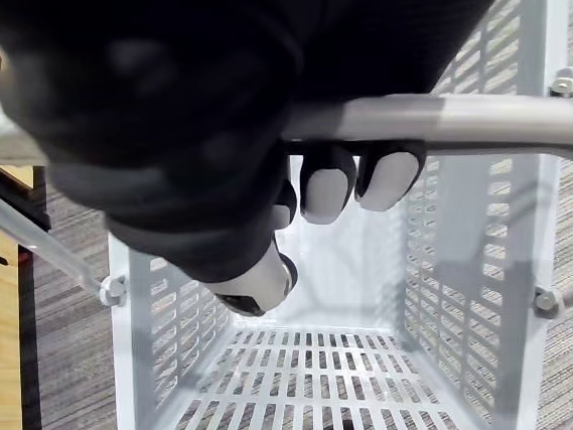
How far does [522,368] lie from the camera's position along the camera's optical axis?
0.602 ft

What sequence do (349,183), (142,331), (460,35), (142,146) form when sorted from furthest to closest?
1. (142,331)
2. (349,183)
3. (460,35)
4. (142,146)

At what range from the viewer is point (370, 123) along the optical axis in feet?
0.27

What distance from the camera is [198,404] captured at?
230 mm

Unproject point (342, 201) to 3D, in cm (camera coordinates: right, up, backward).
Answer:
(1.8, 0.4, -10.1)

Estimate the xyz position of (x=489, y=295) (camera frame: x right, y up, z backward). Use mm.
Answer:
(135, -54, -210)

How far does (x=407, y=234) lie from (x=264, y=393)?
9.39 inches

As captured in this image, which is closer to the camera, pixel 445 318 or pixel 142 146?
pixel 142 146

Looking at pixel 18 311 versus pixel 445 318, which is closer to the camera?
pixel 445 318

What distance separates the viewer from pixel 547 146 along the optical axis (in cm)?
8.4

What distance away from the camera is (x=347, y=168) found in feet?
0.30

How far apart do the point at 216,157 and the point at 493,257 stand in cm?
22.6

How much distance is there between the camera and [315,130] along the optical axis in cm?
8.3

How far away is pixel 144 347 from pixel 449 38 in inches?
8.59

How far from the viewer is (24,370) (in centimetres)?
53.9

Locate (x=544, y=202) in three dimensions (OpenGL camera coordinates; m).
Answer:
(0.142, 0.007, -0.177)

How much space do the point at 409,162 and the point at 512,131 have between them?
2.4 centimetres

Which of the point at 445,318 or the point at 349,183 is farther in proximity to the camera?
the point at 445,318

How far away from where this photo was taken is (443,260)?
28.4 centimetres

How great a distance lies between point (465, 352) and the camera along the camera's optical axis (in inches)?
9.05

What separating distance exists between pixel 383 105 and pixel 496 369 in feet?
0.67

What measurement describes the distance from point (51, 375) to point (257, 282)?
0.68 meters

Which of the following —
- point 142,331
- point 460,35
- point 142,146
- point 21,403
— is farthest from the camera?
point 21,403
